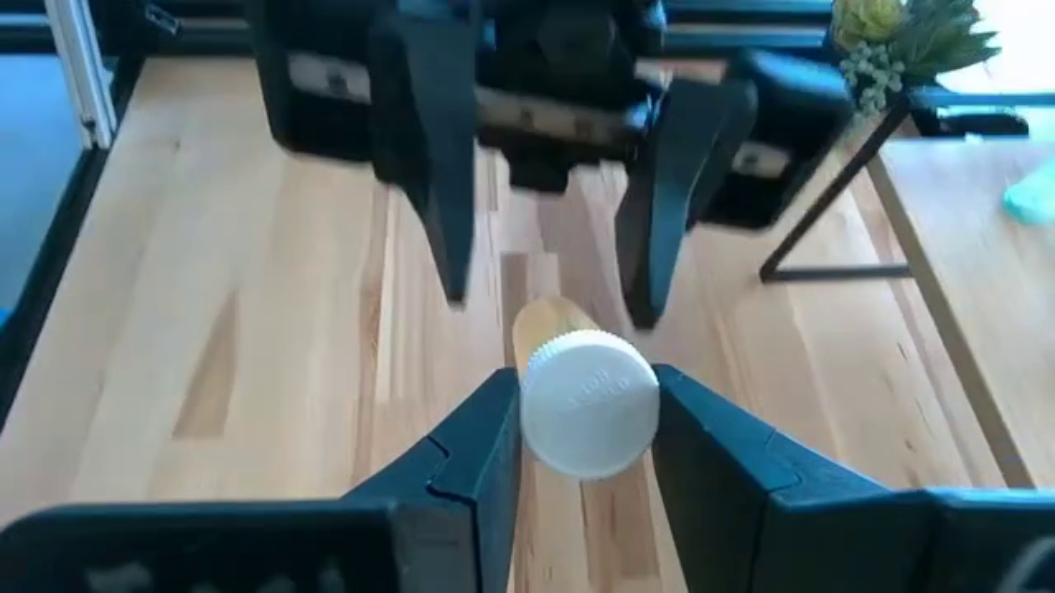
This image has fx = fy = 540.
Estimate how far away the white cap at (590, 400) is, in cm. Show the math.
Real span ≈ 2.7 cm
Edge pixels: (590, 330), (590, 478)
Apparent span = 478 - 330 = 148 px
Distance = focal length * real span / apparent span = 540 * 2.7 / 148 = 9.9 cm
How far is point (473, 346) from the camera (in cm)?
37.6
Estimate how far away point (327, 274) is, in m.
0.39
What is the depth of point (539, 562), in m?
0.32
